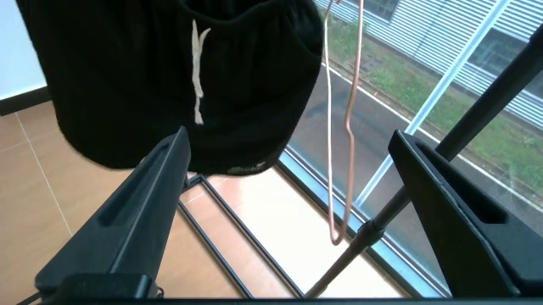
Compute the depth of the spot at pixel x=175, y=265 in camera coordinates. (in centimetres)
110.5 cm or so.

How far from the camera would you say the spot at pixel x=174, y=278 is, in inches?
Roughly 42.4 in from the viewpoint.

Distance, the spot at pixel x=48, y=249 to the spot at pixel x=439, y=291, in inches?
Around 62.3 in, point to point.

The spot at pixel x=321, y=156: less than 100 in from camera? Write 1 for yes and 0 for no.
1

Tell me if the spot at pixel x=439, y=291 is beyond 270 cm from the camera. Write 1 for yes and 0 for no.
0

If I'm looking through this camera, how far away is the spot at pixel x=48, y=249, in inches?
41.9 in or so.

